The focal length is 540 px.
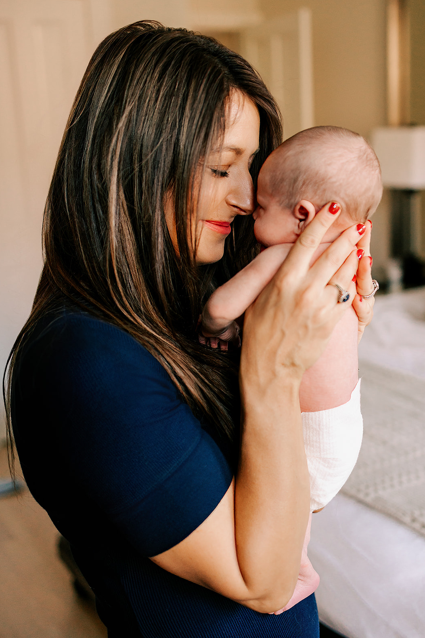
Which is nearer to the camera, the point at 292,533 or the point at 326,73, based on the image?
the point at 292,533

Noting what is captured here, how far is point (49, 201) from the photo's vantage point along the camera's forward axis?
2.85 feet

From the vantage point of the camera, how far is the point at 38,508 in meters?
2.69

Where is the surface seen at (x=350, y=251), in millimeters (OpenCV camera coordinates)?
(211, -103, 827)

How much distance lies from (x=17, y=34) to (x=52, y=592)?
9.11 ft

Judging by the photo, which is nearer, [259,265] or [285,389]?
[285,389]

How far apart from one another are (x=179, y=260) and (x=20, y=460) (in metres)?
0.38

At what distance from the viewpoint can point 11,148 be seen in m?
3.02

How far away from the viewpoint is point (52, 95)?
308 centimetres

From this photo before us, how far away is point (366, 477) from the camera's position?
4.92 feet

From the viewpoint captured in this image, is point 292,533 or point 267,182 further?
point 267,182

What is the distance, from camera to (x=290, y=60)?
12.6ft

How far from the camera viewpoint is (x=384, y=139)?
11.5ft

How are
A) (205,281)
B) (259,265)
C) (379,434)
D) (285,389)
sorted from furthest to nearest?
(379,434) → (205,281) → (259,265) → (285,389)

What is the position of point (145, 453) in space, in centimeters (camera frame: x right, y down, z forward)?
(-8, 15, 61)

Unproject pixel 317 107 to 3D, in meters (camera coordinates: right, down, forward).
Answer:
(0.82, -1.65, 4.23)

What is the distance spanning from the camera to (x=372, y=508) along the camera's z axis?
4.60 ft

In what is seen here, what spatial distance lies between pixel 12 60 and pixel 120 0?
2.62 ft

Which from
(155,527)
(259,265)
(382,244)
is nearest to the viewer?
(155,527)

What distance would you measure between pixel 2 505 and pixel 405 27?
370 cm

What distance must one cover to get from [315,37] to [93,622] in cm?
403

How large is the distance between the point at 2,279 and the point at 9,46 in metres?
1.26

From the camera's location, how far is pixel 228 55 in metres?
0.89
